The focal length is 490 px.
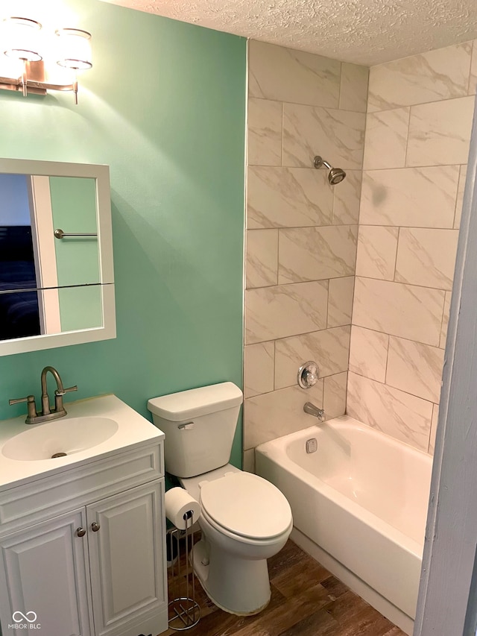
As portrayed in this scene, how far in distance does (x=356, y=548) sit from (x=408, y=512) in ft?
1.86

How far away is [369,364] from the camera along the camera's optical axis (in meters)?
2.93

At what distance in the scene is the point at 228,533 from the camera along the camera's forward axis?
1965 mm

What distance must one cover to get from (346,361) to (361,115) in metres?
1.42

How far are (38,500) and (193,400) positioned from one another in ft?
2.78

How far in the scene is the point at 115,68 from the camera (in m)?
1.95

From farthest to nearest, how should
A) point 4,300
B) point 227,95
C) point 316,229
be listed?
1. point 316,229
2. point 227,95
3. point 4,300

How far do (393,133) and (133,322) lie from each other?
1686 mm

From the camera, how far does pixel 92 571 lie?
178 centimetres

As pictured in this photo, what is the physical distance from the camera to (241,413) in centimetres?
264

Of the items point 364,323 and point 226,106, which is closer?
point 226,106

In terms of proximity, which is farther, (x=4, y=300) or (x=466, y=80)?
(x=466, y=80)

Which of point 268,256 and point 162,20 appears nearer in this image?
point 162,20

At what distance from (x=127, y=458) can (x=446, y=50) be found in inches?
90.9

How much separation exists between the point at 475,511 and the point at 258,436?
2195mm

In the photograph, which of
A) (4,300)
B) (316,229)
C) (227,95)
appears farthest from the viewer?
(316,229)

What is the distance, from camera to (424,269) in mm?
2549

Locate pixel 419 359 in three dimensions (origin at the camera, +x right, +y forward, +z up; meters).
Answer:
(0.97, 2.64, -0.22)

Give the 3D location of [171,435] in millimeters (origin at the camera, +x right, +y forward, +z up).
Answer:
(-305, 2248, -534)

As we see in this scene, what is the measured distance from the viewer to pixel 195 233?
230 cm

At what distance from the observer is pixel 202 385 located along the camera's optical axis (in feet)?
8.15

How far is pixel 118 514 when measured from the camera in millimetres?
1812

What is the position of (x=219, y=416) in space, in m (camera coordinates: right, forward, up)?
(-0.09, 2.34, -0.47)
